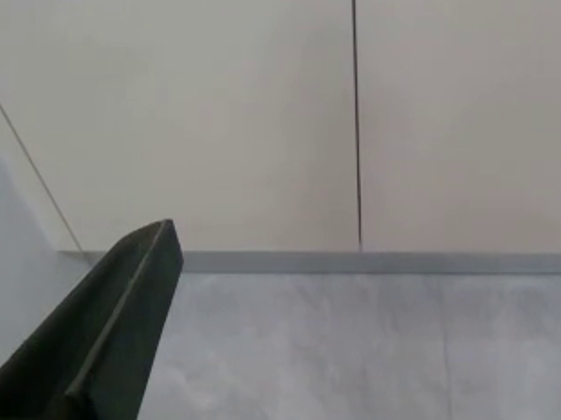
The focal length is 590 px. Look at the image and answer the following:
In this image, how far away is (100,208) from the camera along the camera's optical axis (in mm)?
887

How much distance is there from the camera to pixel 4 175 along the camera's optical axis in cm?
84.8

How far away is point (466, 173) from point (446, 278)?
295mm

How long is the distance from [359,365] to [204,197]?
0.350 m

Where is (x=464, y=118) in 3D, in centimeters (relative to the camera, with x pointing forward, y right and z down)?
(69.7, 22.2, -11.1)

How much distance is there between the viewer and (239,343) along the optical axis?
0.963 meters

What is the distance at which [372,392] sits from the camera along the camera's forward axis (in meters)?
0.864

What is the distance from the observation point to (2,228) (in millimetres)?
842

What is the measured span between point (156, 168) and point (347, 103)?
0.276 m

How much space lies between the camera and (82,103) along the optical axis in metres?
0.757

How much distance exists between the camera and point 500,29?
0.613 m

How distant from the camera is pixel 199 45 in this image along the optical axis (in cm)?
67.8

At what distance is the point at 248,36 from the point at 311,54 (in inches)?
2.76

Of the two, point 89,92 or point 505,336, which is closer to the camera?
point 89,92

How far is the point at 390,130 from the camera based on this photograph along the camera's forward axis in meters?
0.724

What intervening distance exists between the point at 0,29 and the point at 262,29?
11.24 inches

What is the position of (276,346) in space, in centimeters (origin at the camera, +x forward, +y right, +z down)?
(94.8, -0.3, 22.2)

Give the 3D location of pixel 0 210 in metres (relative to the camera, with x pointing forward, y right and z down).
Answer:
(0.843, -0.370, 0.002)

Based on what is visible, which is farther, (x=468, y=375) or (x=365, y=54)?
(x=468, y=375)

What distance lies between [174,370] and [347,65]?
55.1 centimetres
